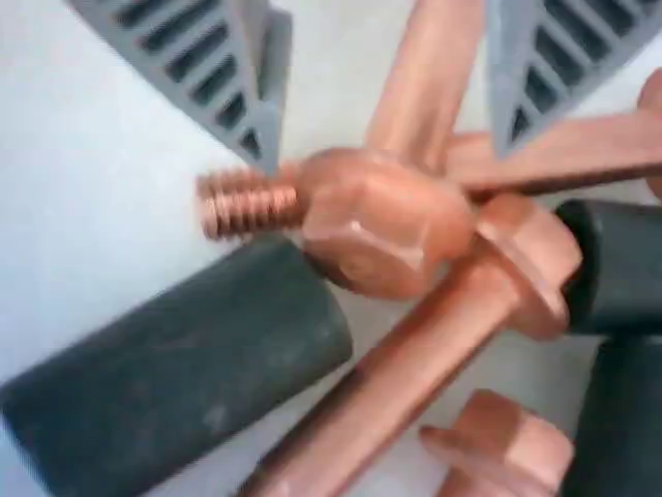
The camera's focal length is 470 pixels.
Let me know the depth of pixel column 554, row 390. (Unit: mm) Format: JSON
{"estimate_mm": 142}
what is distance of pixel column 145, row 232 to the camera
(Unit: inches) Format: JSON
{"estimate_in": 6.3}
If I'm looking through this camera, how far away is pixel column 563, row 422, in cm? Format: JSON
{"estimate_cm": 14.3}
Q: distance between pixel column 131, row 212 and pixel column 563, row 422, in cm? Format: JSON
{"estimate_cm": 15.5}
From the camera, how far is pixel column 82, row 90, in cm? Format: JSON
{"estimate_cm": 15.8}
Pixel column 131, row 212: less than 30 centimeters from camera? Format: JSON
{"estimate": true}
